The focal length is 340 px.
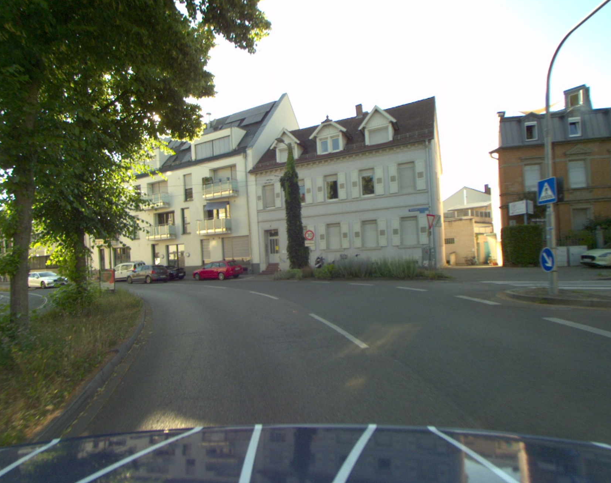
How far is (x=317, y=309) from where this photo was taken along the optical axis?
935 cm

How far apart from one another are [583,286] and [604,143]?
1776 centimetres

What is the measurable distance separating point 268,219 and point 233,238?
3.86 meters

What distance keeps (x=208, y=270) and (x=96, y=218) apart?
1605 cm

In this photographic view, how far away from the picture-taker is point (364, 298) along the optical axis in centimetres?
1122

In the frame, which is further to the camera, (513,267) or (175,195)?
(175,195)

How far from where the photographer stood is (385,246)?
78.7ft

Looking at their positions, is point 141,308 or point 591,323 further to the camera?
point 141,308

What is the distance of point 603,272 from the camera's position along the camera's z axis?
18.0 m

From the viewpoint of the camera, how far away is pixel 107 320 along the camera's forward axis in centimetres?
807

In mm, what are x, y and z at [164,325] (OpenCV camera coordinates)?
(-3597, 2084, 7919)

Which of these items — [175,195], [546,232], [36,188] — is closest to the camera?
[36,188]

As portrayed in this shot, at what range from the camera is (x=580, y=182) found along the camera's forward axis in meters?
25.3

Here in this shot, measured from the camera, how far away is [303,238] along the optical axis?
21.2m

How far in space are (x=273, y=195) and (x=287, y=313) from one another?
63.0 feet

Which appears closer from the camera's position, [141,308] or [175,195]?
[141,308]

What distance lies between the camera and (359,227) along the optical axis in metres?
24.6

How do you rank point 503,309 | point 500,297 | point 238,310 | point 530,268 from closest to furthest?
point 503,309 → point 238,310 → point 500,297 → point 530,268

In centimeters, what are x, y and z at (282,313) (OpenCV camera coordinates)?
(-69, 193, 897)

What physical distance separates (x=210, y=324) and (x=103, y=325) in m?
2.52

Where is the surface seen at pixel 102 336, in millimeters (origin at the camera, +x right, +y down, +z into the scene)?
(-4082, 1889, 6134)

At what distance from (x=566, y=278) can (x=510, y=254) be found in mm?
6928

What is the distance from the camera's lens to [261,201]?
27433mm
